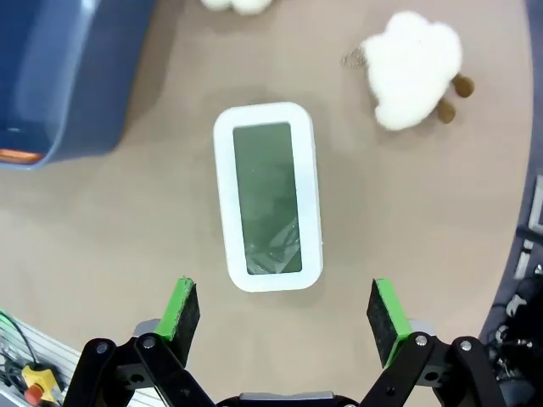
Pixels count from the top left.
The plush sheep @ (411, 68) sits 21 cm from the camera.
Along the camera's viewing axis, point (310, 178) is 21 cm out.
As the crow flies, the plush sheep @ (411, 68) to point (435, 44) is 3 cm.
In this photo, of point (417, 209) and point (435, 44), the one closer to the camera is point (435, 44).
